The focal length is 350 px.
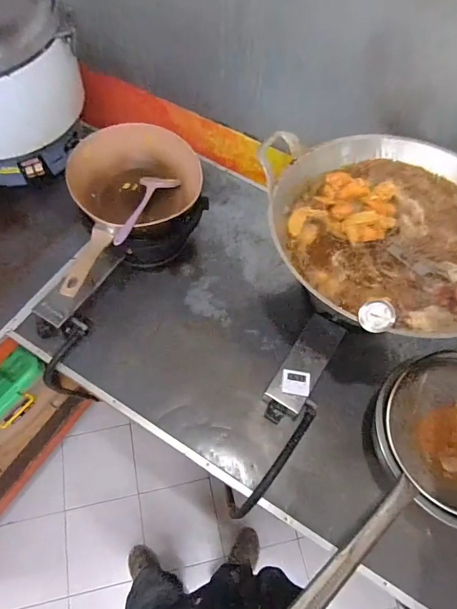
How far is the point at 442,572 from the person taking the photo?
0.632 m

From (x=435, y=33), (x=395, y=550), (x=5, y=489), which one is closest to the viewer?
(x=395, y=550)

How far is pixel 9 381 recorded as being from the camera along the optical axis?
3.547 ft

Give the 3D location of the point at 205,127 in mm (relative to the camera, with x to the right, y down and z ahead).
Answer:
(-81, -577, 1264)

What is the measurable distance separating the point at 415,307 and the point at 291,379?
0.273 meters

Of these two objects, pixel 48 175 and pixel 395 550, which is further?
pixel 48 175

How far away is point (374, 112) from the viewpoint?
0.967m

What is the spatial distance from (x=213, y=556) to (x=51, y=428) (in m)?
0.804

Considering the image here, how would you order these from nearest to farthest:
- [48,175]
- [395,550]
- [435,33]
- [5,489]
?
[395,550] → [435,33] → [48,175] → [5,489]

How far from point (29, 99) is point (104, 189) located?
305 millimetres

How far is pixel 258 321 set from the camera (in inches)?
35.46

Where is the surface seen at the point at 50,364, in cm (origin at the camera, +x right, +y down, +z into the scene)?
(-42.3, 14.8, 80.3)

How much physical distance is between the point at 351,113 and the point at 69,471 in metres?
1.578

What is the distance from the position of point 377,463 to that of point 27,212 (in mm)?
1156

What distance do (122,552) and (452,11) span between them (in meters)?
1.838

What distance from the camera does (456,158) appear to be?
32.21 inches

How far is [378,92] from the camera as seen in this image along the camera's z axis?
0.941 metres

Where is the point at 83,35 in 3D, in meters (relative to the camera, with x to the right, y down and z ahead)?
(-0.467, -0.842, 1.234)

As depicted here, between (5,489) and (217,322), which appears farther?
(5,489)

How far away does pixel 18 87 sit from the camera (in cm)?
90.8

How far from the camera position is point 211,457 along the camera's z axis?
0.715 m

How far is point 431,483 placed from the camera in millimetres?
636

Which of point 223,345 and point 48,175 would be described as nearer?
point 223,345
